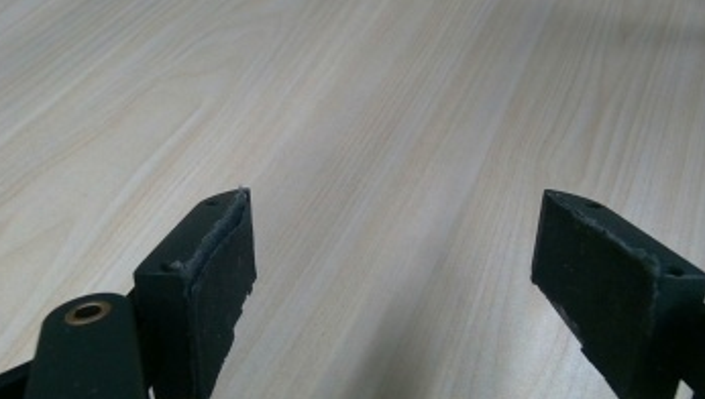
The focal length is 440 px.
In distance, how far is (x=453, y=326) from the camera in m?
0.148

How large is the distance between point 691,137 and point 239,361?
0.205 m

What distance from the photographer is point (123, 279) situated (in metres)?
0.157

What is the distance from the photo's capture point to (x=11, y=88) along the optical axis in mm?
205

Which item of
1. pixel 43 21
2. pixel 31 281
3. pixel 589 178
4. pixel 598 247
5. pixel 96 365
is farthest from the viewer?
pixel 43 21

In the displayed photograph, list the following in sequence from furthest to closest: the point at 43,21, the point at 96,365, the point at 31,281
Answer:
the point at 43,21 → the point at 31,281 → the point at 96,365

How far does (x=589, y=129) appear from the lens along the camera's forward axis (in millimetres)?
191

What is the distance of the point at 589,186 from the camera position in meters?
0.176

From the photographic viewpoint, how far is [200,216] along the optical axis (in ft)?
0.282

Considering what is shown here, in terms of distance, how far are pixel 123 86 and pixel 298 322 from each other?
140 millimetres

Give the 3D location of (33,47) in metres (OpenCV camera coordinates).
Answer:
(-0.158, -0.076, 0.218)

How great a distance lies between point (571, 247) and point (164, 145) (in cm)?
16.2

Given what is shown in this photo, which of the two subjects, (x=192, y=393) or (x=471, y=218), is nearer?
(x=192, y=393)

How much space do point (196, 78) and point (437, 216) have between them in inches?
5.07

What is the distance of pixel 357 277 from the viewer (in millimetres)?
157

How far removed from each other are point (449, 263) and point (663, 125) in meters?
0.121

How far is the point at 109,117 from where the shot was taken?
0.641 feet

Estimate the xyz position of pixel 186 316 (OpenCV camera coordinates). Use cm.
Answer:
(-2.6, 1.8, 6.9)

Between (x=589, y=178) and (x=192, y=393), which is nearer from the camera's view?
(x=192, y=393)

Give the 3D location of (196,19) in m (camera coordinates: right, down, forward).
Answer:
(-0.081, -0.094, 0.229)

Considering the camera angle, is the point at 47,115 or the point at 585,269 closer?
the point at 585,269

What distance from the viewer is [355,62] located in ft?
0.695
